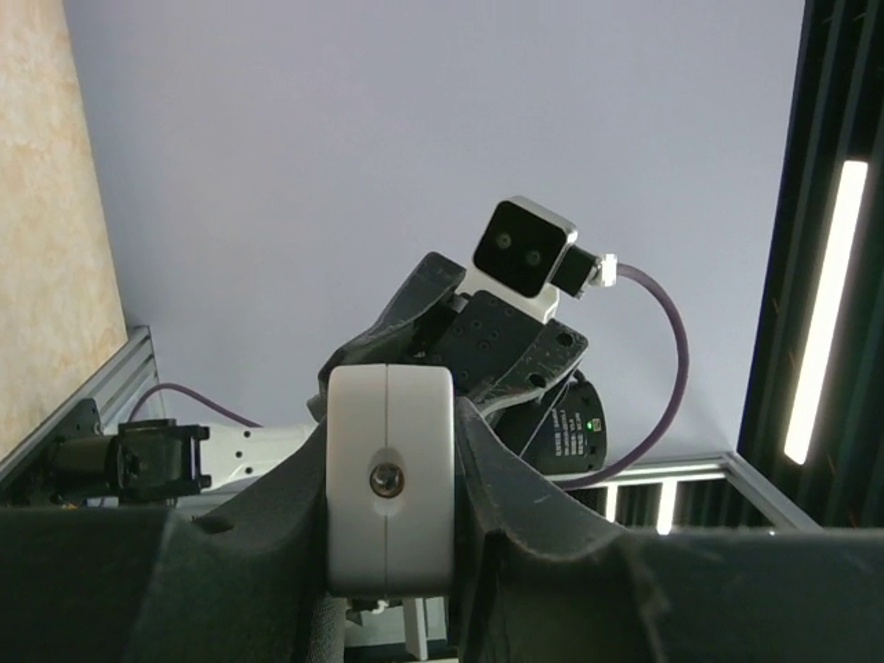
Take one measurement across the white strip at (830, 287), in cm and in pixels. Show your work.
Physical size ≈ 119.3 cm
Edge pixels: (794, 461), (856, 162)
Size in pixels = √((856 - 794)² + (461 - 162)²) = 305 px
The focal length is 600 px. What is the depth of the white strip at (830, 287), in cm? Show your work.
Distance = focal length · physical size / size in pixels = 600 · 119.3 / 305 = 234.7 cm
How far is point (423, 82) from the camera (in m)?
0.785
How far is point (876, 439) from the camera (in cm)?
214.2
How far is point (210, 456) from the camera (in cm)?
58.3
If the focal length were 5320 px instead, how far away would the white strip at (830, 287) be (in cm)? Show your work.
Distance = focal length · physical size / size in pixels = 5320 · 119.3 / 305 = 2080.9 cm
